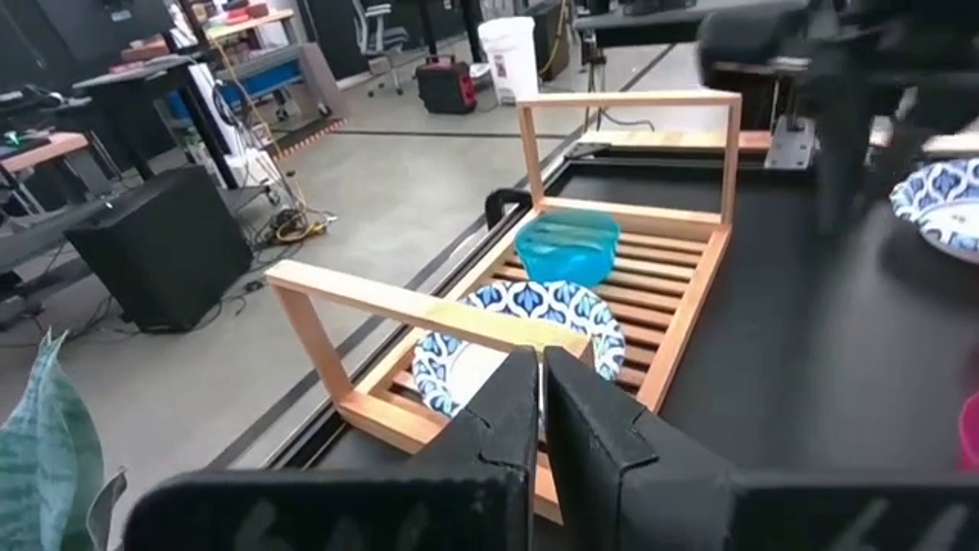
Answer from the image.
How far forward along the tool axis does the patterned bowl seen at (453, 366) sit relative to the gripper's fingertips?
Around 305 mm forward.
How far apart sideways are the gripper tips and the patterned bowl seen at (453, 366), and in what direction?
Close to 48 mm left.
